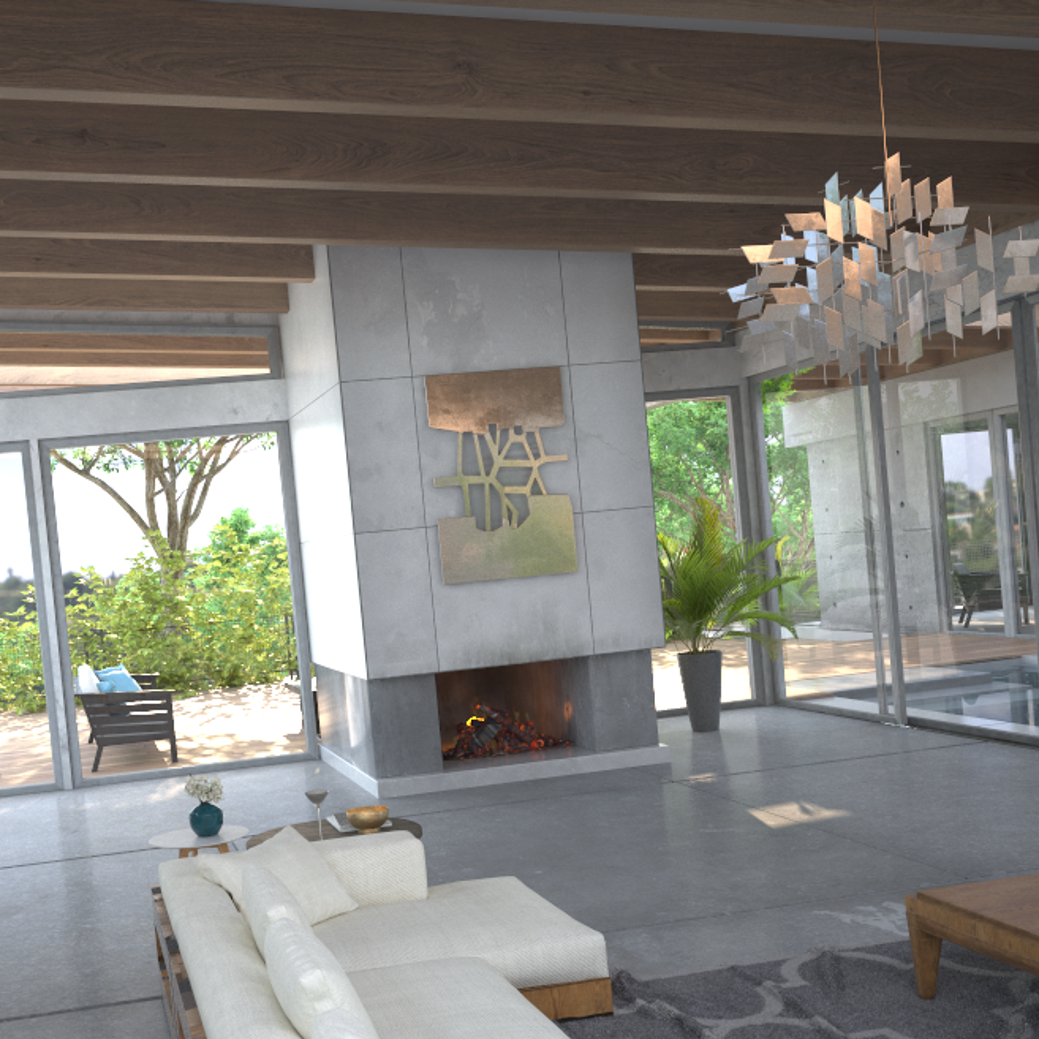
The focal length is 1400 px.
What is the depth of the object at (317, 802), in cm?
555.3
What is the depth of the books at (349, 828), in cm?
594.2
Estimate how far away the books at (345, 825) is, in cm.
594.1
